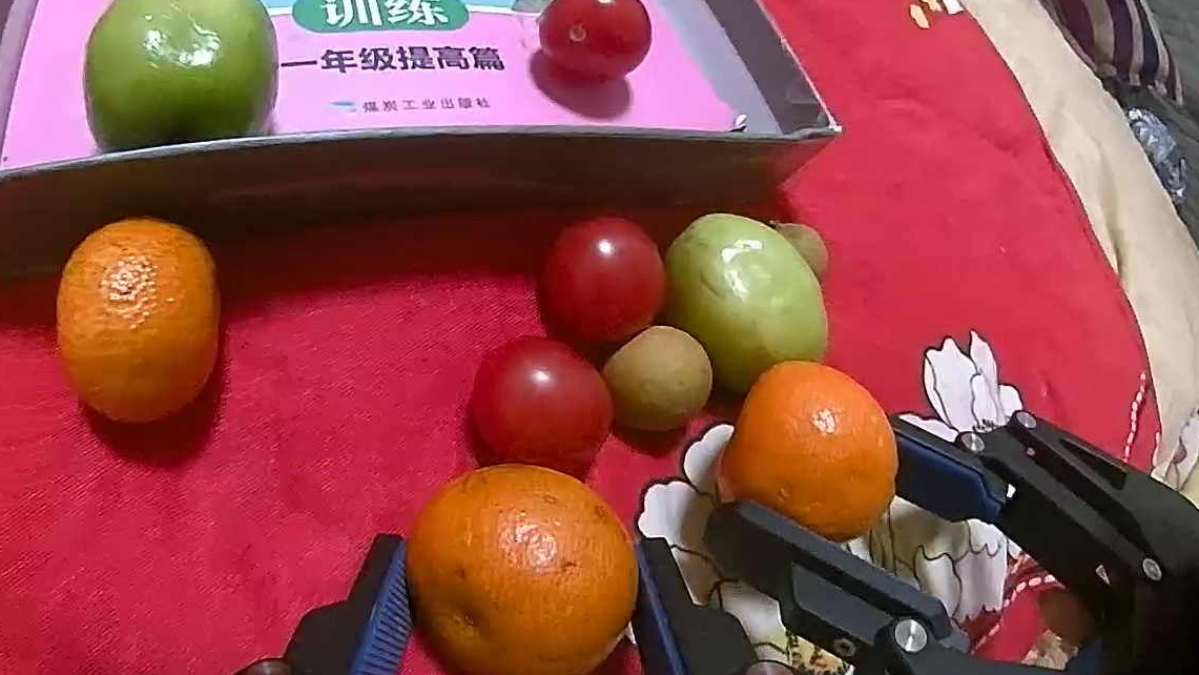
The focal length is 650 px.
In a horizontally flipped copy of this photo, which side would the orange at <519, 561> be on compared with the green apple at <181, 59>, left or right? left
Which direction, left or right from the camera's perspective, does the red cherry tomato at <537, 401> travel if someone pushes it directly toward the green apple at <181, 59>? left
